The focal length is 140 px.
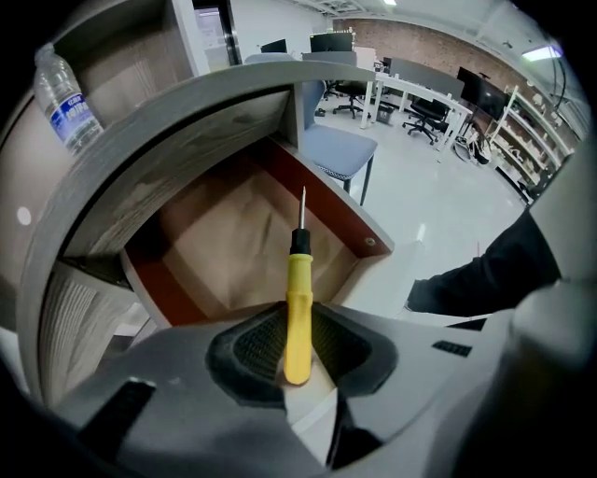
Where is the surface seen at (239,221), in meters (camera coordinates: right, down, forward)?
(-0.066, -0.015, 0.144)

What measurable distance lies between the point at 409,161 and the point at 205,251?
6.710 ft

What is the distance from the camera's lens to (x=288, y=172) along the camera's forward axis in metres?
0.143

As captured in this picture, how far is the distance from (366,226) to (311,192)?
65 millimetres

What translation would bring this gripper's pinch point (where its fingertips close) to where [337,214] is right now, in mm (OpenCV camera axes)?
(29, -75, 29)

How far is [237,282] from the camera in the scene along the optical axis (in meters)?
0.128

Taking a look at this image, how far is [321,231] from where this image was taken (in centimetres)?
16.0

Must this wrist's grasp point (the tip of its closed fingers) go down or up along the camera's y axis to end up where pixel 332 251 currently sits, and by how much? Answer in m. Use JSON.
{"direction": "up", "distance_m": 0.036}

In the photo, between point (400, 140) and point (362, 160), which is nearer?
point (362, 160)

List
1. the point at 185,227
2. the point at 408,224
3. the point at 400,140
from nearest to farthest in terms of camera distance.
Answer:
1. the point at 185,227
2. the point at 408,224
3. the point at 400,140

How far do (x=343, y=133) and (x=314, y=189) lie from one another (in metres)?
0.698

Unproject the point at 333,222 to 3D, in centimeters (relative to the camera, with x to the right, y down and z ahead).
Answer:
(3.6, -1.5, 15.1)

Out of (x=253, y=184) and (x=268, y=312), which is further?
(x=253, y=184)

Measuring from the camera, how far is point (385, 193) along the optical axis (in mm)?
1051

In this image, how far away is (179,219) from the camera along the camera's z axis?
0.401 ft

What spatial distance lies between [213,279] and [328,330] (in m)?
0.114

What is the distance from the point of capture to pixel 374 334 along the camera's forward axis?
0.057m

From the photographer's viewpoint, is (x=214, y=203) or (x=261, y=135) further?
(x=214, y=203)

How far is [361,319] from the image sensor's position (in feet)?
0.244

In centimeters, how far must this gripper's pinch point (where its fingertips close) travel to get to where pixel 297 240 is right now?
5.2

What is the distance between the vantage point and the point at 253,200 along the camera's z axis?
6.04 inches

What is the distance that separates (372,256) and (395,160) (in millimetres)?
1786

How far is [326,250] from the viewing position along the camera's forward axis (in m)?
0.155

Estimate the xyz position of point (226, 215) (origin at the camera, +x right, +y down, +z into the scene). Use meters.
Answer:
(-0.081, -0.023, 0.141)

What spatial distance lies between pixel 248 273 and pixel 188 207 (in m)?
0.097

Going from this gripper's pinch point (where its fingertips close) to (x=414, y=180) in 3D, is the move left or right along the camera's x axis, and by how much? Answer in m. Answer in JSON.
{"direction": "right", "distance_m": 1.148}

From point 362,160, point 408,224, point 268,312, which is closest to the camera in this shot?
point 268,312
